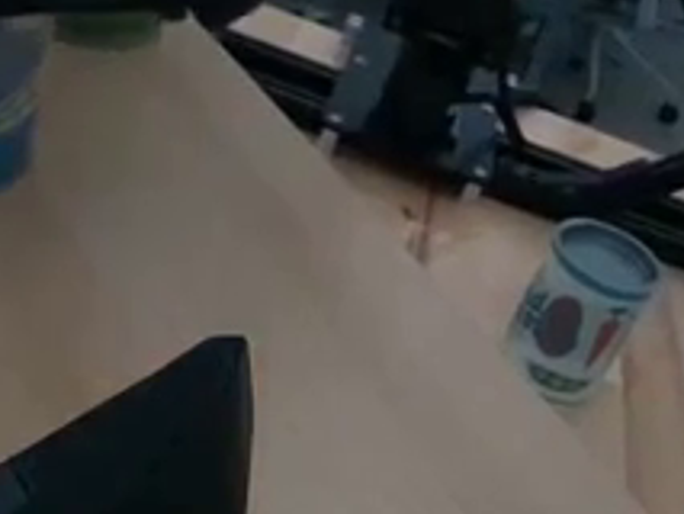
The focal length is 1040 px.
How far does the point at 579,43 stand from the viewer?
341.5 centimetres

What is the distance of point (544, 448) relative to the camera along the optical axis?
0.317 meters

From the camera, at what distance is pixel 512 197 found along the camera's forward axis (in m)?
0.744

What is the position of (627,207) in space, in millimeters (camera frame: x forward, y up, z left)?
(737, 36, -208)

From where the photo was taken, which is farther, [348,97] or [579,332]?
[348,97]

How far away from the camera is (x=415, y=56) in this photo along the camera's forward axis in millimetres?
712

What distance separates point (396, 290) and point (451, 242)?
328 millimetres

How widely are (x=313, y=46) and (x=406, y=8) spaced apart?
0.578 feet

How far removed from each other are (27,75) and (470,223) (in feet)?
1.411

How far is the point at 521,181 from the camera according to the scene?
740mm

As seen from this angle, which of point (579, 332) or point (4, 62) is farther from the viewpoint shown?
point (579, 332)

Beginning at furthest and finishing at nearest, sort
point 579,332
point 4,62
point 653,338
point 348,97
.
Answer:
1. point 348,97
2. point 653,338
3. point 579,332
4. point 4,62

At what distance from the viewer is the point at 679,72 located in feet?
11.464

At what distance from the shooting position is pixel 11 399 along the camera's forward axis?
26.5 cm

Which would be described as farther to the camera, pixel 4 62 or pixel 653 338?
pixel 653 338

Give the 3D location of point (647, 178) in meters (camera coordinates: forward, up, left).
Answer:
(0.726, 0.056, -0.219)

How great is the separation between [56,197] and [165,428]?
0.270 metres

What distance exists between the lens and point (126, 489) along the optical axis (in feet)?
0.240

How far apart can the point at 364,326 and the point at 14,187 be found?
119 mm

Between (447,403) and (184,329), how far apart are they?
8.2 cm

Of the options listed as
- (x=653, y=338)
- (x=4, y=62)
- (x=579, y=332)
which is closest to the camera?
(x=4, y=62)

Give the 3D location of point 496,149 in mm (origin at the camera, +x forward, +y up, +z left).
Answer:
(756, 79, -115)

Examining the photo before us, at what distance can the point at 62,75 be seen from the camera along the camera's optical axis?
405 mm
